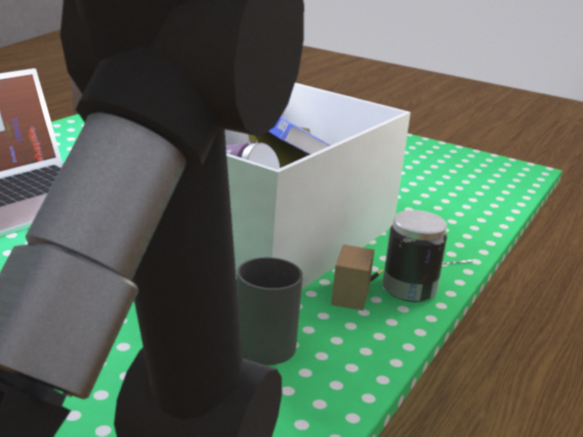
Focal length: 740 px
The z-distance from the camera to the jar @ x=415, y=256 is 110.1 cm.
Of the mug @ x=269, y=309 and the box @ x=352, y=277, the one nearer the lens is the mug.
Pixel x=265, y=342 is at a depth of 95.2 cm.
In this image, the depth of pixel x=182, y=425 is roughly 58.6 cm.
Ranking pixel x=110, y=203 and pixel x=330, y=190 by depth, the farther comes out as pixel x=330, y=190.
Looking through the camera, pixel x=49, y=162 is about 150.7 cm away.
The picture puts pixel x=197, y=231 at a depth of 48.0 cm.
